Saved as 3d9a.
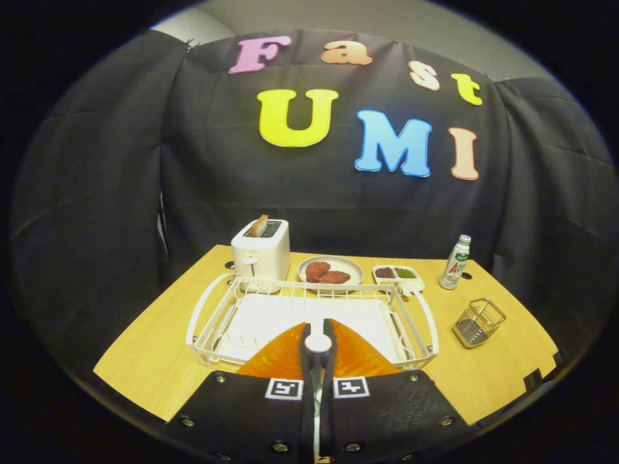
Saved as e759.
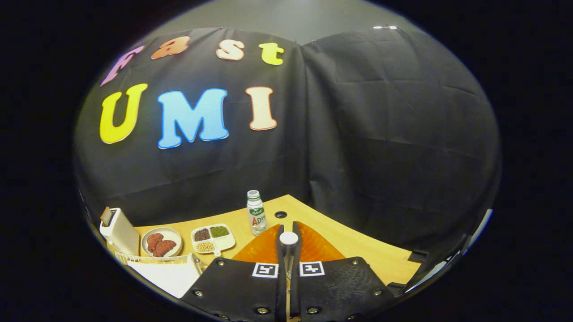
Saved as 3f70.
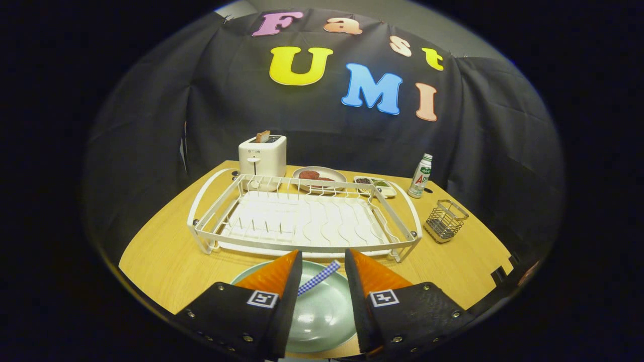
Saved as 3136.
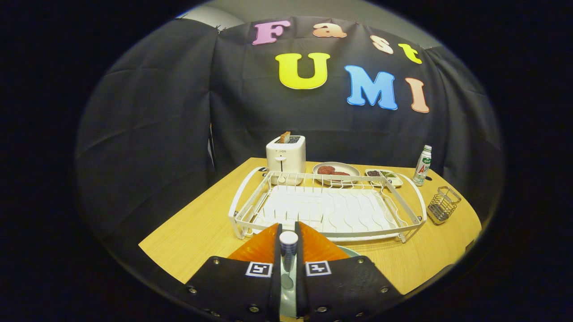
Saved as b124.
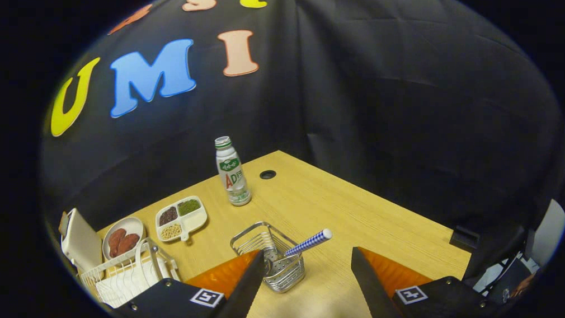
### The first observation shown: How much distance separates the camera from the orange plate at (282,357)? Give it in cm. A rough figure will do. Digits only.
9

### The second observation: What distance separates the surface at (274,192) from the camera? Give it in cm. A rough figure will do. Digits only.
90

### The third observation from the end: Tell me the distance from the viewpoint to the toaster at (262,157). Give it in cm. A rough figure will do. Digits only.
42

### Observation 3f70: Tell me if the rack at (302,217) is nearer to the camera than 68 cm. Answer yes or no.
yes

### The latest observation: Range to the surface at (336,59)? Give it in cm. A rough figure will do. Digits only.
70

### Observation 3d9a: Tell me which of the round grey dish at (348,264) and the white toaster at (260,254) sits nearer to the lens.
white toaster

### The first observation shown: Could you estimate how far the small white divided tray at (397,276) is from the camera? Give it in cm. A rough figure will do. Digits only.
62

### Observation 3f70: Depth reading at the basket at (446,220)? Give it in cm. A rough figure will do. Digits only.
41

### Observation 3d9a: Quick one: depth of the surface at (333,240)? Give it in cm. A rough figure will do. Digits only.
87

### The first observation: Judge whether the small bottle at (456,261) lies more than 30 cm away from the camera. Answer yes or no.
yes

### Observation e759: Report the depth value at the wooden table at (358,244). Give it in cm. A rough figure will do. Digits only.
37

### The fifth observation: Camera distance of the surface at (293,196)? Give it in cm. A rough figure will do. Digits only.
47

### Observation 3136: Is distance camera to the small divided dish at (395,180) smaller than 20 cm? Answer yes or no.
no

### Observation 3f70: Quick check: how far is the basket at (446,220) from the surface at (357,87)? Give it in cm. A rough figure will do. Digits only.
80

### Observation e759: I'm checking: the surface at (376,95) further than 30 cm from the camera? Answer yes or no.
yes

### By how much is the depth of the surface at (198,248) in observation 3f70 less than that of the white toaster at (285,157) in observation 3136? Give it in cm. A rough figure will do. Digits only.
23

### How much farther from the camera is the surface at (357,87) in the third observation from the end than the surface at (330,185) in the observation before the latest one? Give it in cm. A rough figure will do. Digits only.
20

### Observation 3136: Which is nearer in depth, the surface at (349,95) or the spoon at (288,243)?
spoon at (288,243)

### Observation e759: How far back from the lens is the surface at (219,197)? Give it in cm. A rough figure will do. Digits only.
68

